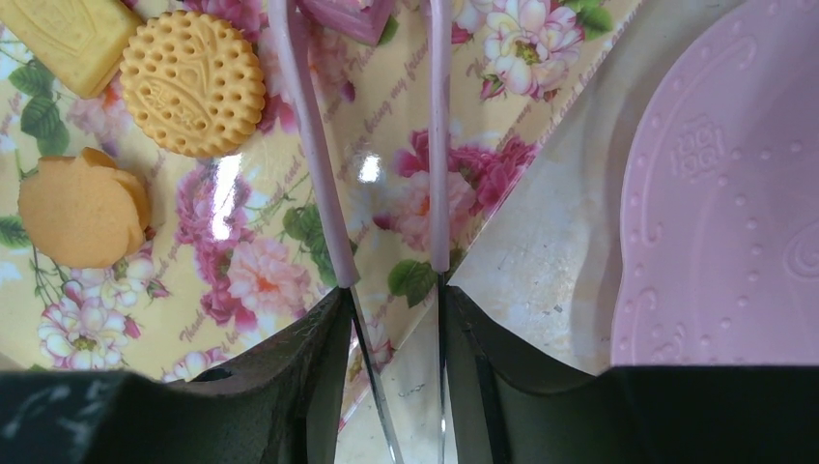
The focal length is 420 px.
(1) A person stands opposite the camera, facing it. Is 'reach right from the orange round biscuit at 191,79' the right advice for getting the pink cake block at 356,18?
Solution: no
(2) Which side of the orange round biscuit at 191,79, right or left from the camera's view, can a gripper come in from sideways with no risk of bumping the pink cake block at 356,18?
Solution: left
